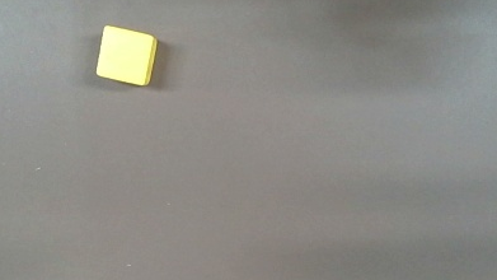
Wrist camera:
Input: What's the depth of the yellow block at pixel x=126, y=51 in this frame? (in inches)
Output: around 19.1 in
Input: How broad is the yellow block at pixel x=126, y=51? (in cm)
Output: around 5.3 cm
